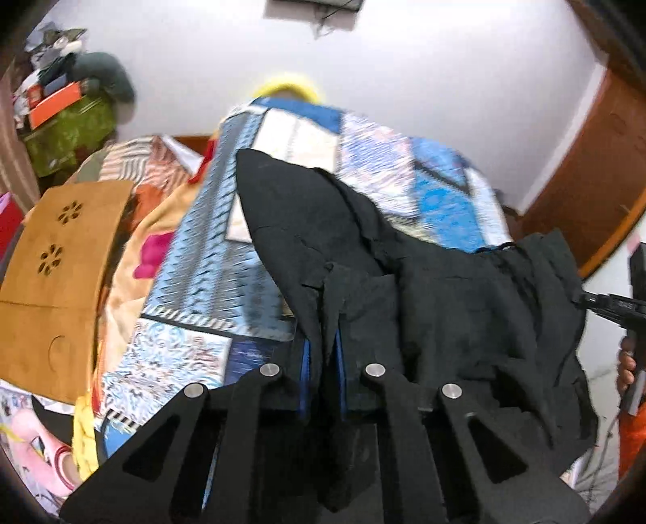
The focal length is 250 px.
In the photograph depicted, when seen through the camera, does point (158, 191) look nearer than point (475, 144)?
Yes

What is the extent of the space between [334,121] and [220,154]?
28.5cm

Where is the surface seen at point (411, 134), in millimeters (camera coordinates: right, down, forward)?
(515, -739, 1258)

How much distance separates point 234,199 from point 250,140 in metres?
0.121

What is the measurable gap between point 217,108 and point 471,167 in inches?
47.08

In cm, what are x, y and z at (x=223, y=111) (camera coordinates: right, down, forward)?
(-52.2, -77.5, 104.6)

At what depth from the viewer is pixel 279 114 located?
1.391 feet

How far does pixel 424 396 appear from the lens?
64 millimetres

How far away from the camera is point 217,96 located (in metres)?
0.971

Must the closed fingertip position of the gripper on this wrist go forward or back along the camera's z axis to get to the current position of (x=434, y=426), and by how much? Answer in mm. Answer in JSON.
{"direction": "back", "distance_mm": 73}

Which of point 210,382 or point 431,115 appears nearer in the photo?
point 210,382

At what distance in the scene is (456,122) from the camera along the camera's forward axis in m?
1.170

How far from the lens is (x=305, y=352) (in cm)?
8.6

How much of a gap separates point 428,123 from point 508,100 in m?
0.628

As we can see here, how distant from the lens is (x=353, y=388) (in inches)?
2.73

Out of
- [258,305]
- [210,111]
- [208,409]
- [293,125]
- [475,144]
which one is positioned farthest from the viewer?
[475,144]

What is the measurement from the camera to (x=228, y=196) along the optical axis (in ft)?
1.106

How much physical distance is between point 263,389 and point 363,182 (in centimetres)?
44.9

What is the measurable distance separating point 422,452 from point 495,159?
196.4 cm

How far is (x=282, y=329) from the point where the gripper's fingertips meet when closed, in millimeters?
168

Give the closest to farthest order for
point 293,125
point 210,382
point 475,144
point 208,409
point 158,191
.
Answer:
1. point 208,409
2. point 210,382
3. point 293,125
4. point 158,191
5. point 475,144

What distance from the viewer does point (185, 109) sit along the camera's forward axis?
97.9cm

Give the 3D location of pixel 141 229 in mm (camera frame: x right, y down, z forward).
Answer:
(-309, -52, 333)

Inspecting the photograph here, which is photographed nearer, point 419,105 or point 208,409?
point 208,409

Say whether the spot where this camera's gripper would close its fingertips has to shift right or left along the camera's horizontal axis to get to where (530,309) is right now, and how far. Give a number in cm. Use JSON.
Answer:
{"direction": "right", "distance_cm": 22.6}

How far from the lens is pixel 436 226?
0.466m

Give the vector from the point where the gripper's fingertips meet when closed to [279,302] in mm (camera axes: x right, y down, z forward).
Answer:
(-56, 19, 174)
